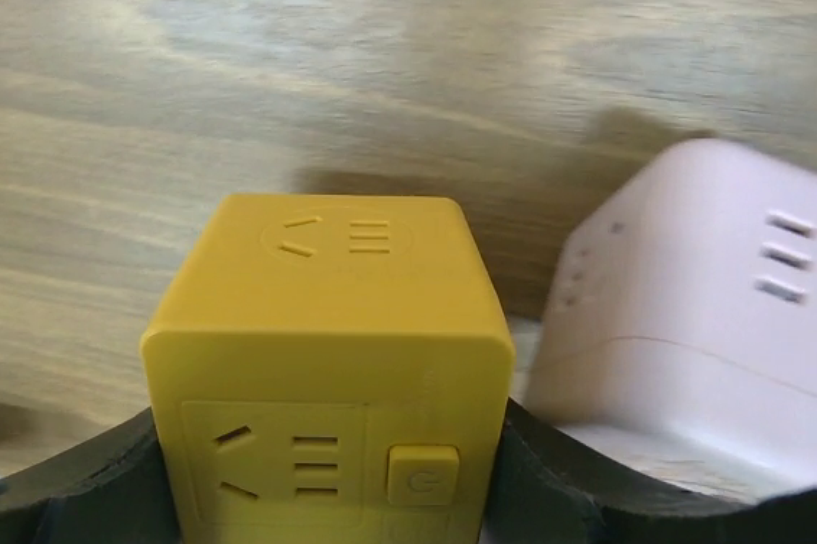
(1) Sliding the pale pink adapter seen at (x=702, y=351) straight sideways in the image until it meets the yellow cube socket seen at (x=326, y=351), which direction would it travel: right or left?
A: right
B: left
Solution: B
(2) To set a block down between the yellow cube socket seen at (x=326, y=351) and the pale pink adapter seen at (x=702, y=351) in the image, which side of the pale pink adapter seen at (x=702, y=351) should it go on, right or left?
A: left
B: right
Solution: A
